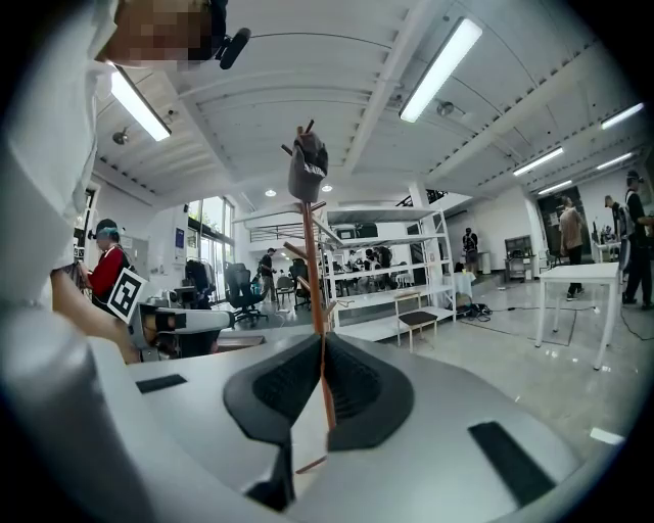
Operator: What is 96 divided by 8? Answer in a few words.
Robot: It is 12.
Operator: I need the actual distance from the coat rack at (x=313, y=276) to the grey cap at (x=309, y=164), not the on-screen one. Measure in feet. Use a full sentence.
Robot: The estimated distance from the grey cap at (x=309, y=164) to the coat rack at (x=313, y=276) is 1.2 ft.
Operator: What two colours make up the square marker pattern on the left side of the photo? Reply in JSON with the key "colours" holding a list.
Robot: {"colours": ["black", "white"]}
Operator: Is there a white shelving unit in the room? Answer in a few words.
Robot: Yes, there is.
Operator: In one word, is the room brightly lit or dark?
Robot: Bright
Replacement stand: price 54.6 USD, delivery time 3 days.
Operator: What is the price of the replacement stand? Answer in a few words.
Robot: 54.6 USD
